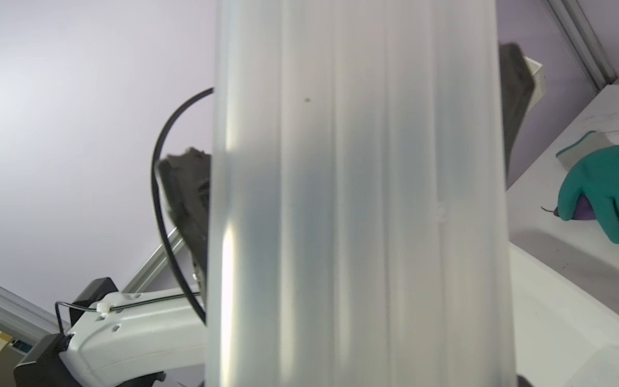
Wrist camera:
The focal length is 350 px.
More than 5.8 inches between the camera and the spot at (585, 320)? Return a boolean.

true

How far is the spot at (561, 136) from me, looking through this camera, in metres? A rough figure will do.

about 0.59 metres

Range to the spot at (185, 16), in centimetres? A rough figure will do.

about 58 centimetres

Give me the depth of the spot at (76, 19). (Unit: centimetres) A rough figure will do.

about 58 centimetres

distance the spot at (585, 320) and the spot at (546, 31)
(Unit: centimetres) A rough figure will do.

about 50 centimetres

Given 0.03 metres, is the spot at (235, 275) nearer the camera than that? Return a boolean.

false

